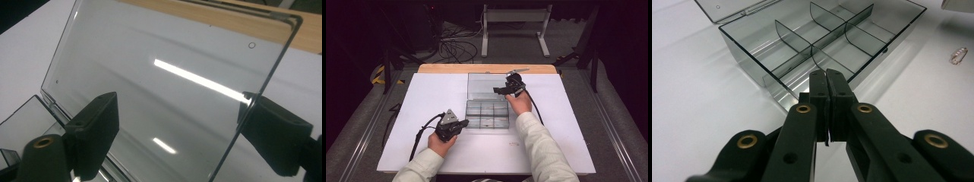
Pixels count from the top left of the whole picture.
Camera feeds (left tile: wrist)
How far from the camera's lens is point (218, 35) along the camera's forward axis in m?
0.222

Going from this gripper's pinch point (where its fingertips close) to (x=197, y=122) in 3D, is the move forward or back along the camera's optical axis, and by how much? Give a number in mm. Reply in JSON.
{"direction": "forward", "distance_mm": 54}

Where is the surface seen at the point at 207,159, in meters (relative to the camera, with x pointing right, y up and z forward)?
(0.042, -0.061, 0.147)

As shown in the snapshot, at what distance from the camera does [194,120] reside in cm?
16.7

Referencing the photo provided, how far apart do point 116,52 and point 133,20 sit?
74 mm

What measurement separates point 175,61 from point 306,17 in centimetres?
19.8

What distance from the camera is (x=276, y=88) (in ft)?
0.551

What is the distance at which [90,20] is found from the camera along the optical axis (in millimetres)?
317

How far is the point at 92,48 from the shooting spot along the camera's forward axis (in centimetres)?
26.8

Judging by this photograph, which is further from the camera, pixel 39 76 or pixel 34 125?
pixel 39 76

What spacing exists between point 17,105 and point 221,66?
0.929ft

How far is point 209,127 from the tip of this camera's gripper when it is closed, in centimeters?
6.9

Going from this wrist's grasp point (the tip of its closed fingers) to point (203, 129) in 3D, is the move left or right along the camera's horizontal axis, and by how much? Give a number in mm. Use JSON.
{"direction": "right", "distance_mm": 32}

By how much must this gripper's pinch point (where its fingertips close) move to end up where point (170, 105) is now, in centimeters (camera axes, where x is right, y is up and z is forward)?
(0.2, -1.0, 7.0)

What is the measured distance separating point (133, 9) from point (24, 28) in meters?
0.257

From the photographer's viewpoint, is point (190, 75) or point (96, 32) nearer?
point (190, 75)

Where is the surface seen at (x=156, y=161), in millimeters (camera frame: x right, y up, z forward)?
(-5, -66, 154)

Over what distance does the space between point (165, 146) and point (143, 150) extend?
2.1 cm

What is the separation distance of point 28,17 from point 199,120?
1.503ft

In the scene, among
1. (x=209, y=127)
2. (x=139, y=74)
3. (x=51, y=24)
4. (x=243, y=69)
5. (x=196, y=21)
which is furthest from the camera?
(x=51, y=24)

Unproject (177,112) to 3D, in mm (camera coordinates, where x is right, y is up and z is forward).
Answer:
(17, -23, 176)

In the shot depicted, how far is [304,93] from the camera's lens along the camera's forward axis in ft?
0.523

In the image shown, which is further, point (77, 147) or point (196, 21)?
point (196, 21)

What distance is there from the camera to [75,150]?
6.4 cm

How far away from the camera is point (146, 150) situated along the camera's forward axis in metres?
0.162

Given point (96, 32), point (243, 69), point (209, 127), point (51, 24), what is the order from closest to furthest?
point (209, 127) → point (243, 69) → point (96, 32) → point (51, 24)

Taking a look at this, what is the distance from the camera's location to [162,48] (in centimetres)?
23.2
